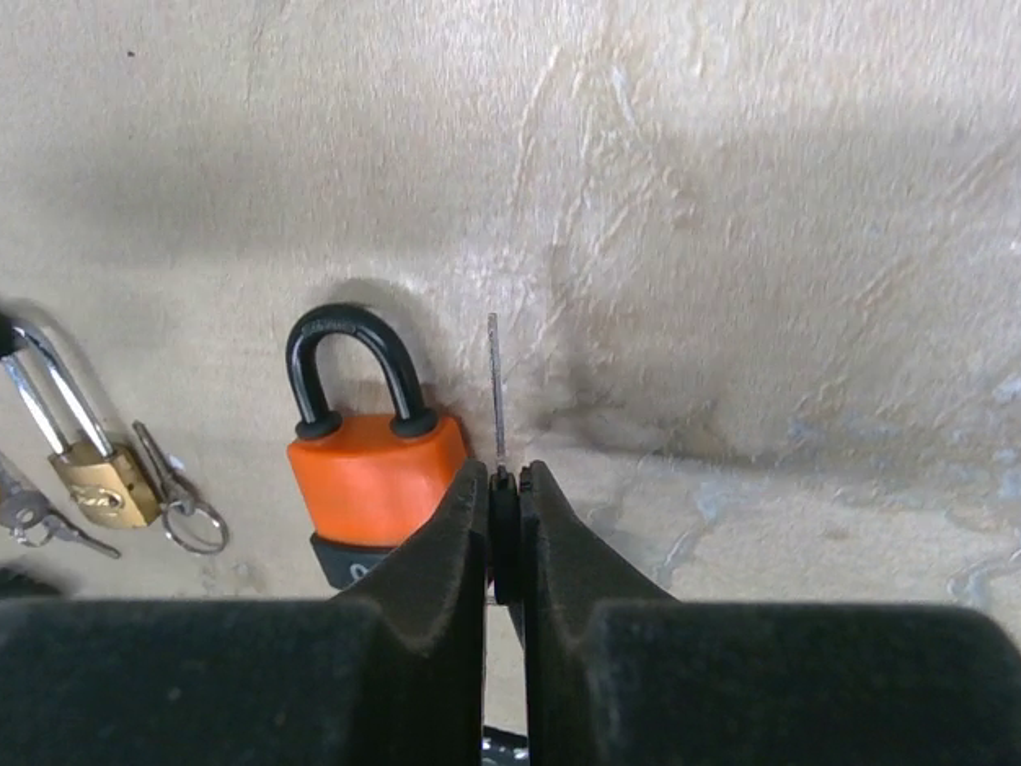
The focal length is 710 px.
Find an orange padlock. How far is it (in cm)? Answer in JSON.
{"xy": [372, 463], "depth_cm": 15.8}
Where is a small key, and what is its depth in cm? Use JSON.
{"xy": [56, 522], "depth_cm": 26.3}
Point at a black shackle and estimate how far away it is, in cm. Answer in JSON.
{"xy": [335, 318], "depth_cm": 15.2}
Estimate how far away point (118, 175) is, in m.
0.163
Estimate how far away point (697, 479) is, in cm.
15.3
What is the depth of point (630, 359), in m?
0.142
